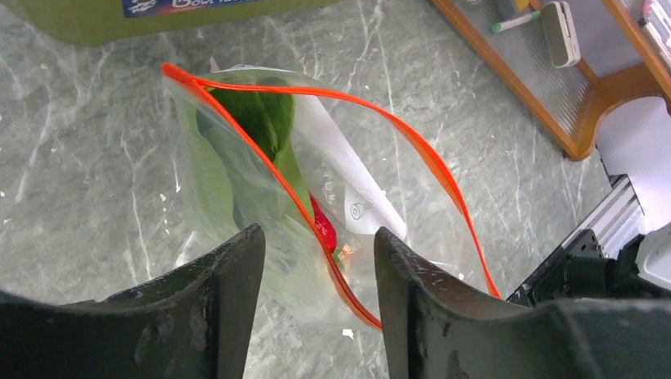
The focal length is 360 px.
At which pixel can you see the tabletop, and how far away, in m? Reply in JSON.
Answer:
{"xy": [85, 180], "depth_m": 0.290}

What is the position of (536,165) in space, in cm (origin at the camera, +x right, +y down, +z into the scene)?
(32.5, -3.9, 57.2)

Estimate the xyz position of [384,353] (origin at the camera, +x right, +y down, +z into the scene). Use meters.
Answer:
(0.056, 0.185, 0.400)

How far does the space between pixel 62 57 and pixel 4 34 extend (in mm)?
39

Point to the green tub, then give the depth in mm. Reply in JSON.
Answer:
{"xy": [108, 15], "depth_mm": 262}

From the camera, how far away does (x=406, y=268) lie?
0.312 feet

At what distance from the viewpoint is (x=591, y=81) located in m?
0.65

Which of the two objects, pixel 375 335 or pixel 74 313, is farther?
pixel 375 335

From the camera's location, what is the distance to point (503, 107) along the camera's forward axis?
551 millimetres

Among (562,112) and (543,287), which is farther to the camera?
(562,112)

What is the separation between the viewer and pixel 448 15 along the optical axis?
0.49 m

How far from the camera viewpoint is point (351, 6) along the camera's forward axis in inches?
17.27

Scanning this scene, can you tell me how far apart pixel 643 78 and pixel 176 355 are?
76.6 centimetres

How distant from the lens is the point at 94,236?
0.943 ft

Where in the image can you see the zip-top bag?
[232, 195]

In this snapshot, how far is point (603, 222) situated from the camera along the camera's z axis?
639 millimetres

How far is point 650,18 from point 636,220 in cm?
42.1

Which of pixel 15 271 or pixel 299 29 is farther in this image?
pixel 299 29

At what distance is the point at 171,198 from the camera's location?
1.045 ft

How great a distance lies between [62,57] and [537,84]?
2.075 feet
